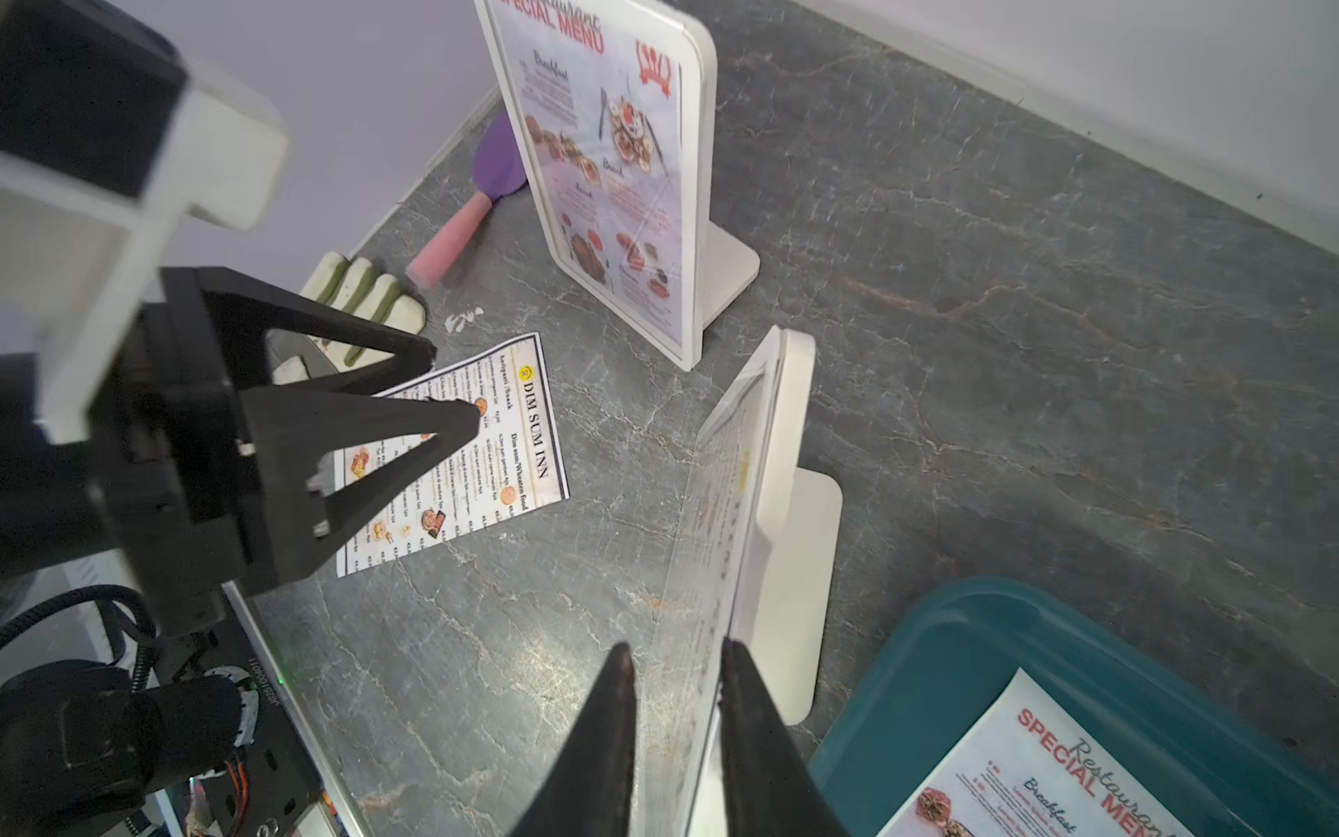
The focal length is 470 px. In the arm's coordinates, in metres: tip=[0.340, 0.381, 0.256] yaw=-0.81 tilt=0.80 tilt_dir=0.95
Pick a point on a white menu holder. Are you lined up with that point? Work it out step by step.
White menu holder: pixel (607, 68)
Where the gripper would land if lowered vertically: (743, 605)
Gap right in the image ≈ -0.042 m
Gap up in the image ≈ 0.223 m
Image right, in the arm's axes = (cos(yaw), sin(yaw)) = (cos(-0.81), sin(-0.81)) = (0.689, -0.724)
Image up, in the arm's axes = (-sin(yaw), cos(yaw)) = (0.724, 0.689)
Move = gap right × image right + gap up × image up = -0.042 × (0.689, -0.724) + 0.223 × (0.724, 0.689) = (0.133, 0.184) m
Goal = tip + move = (0.340, 0.381) + (0.133, 0.184) = (0.473, 0.565) m
Distance to move = √(0.133² + 0.184²) = 0.227 m
Lined up (within 0.02 m)? 0.227 ≥ 0.02, so no
